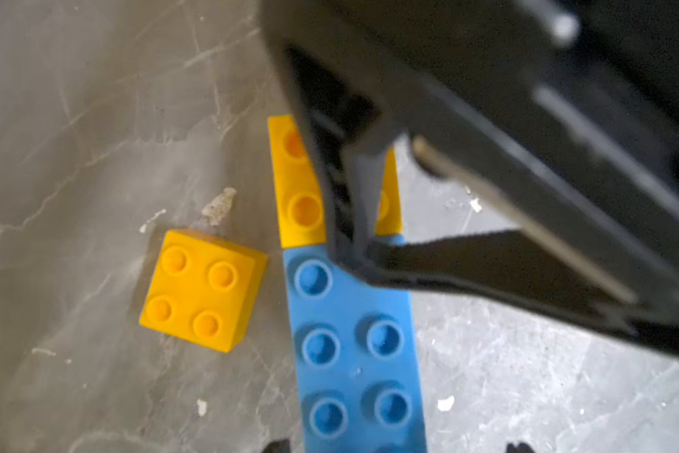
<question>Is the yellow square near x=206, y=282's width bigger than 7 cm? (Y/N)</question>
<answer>N.</answer>
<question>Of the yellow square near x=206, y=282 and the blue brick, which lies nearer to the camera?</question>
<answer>blue brick</answer>
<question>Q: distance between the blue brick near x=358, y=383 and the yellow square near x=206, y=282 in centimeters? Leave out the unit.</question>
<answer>6.9</answer>
